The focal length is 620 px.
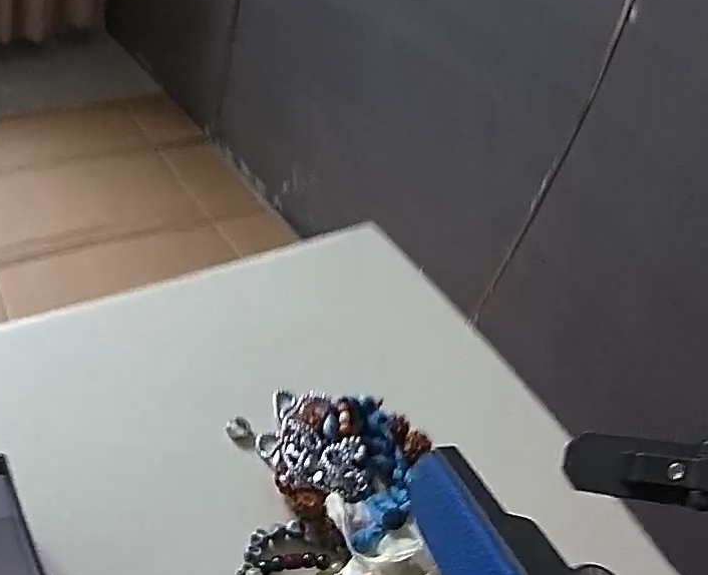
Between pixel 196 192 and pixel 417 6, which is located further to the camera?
pixel 196 192

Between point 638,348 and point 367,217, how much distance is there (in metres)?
0.498

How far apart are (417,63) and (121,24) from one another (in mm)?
1102

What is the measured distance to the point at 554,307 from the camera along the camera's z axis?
31.03 inches

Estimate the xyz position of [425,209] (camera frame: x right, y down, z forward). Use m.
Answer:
(0.110, -0.114, 0.923)

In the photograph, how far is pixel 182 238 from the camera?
1.081m

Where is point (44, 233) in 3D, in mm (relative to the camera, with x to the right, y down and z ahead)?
(-539, -96, 985)

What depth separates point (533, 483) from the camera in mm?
358

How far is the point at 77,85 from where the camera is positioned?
1.377 metres

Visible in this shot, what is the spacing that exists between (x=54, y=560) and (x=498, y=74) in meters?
0.732

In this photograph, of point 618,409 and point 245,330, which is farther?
point 618,409

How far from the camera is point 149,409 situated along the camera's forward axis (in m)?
0.316

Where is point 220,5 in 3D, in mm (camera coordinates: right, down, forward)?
(-254, -592, 1178)

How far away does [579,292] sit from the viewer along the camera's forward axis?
2.467 feet

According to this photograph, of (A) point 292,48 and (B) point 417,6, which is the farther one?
(A) point 292,48

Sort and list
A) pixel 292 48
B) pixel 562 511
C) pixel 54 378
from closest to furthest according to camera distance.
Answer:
pixel 54 378, pixel 562 511, pixel 292 48

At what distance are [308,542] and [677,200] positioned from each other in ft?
1.820

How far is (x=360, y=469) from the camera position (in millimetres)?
301

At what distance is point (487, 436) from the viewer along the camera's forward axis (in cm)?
37.4

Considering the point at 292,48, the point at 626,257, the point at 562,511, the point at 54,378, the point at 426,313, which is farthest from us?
the point at 292,48

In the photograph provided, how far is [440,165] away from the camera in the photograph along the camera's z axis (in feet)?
2.876

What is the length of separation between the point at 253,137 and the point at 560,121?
2.247 ft

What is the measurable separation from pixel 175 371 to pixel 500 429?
0.205 meters
